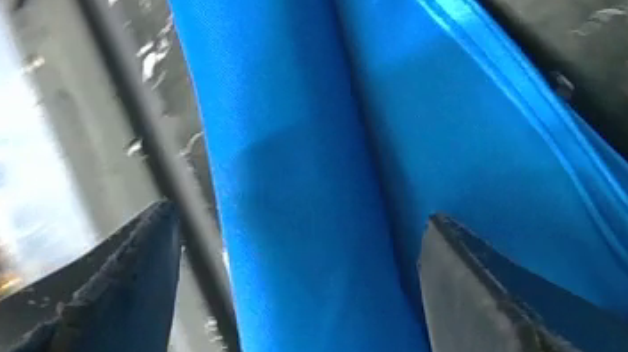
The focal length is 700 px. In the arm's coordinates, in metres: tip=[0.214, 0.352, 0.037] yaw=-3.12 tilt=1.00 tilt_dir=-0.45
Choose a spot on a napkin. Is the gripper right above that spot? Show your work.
Napkin: at (312, 285)
Spot straight below the gripper: (326, 208)
Gap right in the picture ≈ 0.002 m
Gap up in the picture ≈ -0.017 m
Picture right, in the arm's axes = (cos(yaw), sin(yaw)) = (cos(-3.12), sin(-3.12)) = (-1.000, -0.022)
Picture up, in the arm's axes = (-sin(yaw), cos(yaw)) = (0.022, -1.000)
Move = gap right × picture right + gap up × picture up = 0.002 × (-1.000, -0.022) + (-0.017) × (0.022, -1.000) = (-0.002, 0.017) m
Target = tip + move = (0.214, 0.352) + (-0.002, 0.017) = (0.212, 0.369) m
Distance to move = √((-0.002)² + 0.017²) = 0.017 m
Lined up (within 0.02 m)? 0.017 < 0.02, so yes
